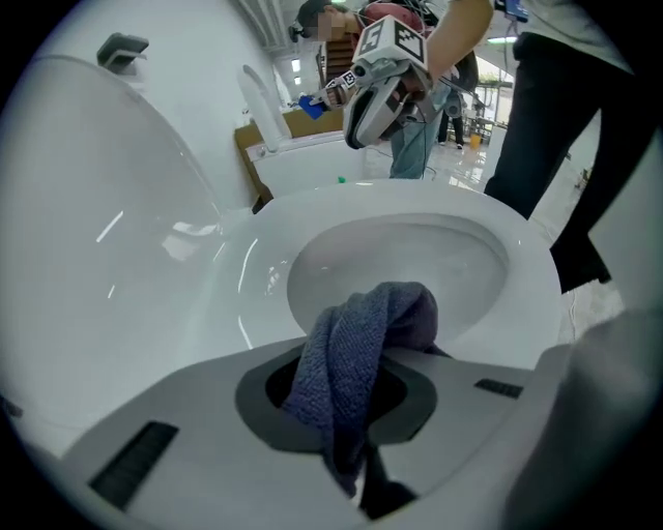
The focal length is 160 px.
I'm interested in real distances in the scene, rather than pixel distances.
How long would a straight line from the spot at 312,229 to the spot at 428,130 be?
Best guess: 0.733 metres.

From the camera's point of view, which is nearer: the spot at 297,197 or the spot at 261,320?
The closer one is the spot at 261,320.

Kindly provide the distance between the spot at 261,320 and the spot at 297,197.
0.209 metres

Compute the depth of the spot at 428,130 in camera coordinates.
Its depth is about 0.495 metres.

